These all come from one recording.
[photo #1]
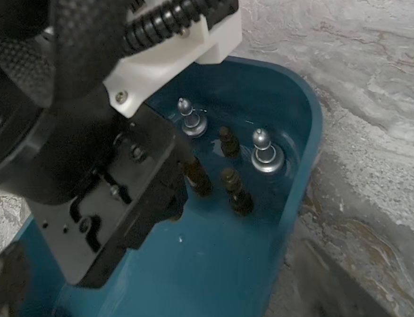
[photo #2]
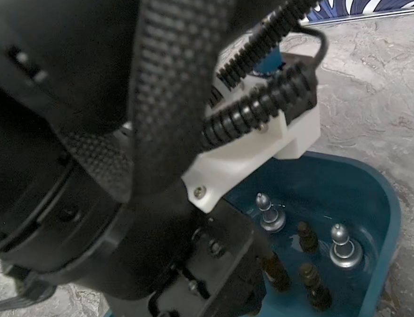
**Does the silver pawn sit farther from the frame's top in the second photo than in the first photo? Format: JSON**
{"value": "yes"}

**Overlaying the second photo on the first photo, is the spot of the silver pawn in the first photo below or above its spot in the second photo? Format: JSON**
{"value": "above"}

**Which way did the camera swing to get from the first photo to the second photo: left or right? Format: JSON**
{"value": "left"}

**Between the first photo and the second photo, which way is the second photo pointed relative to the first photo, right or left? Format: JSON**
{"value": "left"}

